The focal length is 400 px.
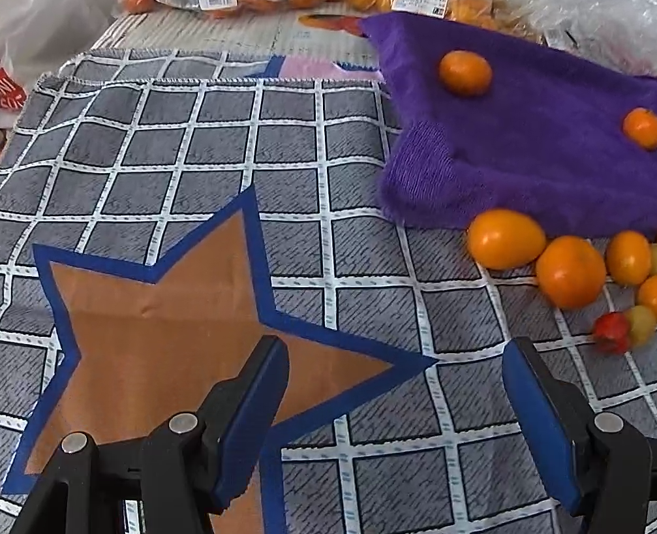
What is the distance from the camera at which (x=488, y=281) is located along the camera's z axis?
19.6cm

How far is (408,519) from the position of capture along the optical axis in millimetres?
131

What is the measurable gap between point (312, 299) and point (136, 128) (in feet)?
0.56

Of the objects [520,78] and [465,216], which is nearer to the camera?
[465,216]

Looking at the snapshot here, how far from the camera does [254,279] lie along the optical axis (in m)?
0.18

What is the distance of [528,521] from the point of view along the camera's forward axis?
0.13 meters

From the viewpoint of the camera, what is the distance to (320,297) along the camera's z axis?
7.16 inches

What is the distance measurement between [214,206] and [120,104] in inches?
4.87

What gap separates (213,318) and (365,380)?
70 mm

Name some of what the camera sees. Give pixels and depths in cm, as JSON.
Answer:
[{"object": "orange star", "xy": [162, 328], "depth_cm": 16.4}]

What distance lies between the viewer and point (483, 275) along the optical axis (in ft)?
0.65

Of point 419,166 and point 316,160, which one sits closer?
point 419,166

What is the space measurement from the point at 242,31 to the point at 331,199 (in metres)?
0.21

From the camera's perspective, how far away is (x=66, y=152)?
210mm

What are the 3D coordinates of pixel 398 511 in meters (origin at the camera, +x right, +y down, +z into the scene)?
(0.023, 0.094, 0.132)

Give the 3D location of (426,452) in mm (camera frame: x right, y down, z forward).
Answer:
(36, 75, 145)

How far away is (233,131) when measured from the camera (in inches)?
9.39

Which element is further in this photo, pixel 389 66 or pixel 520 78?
pixel 520 78
